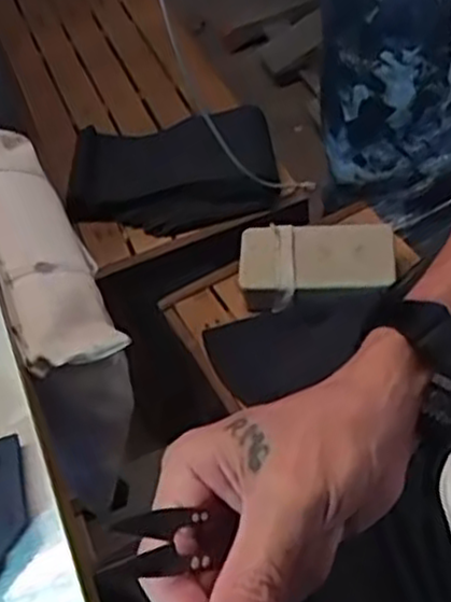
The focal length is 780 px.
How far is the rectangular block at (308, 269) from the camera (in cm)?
84.6
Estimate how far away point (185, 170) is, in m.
0.94
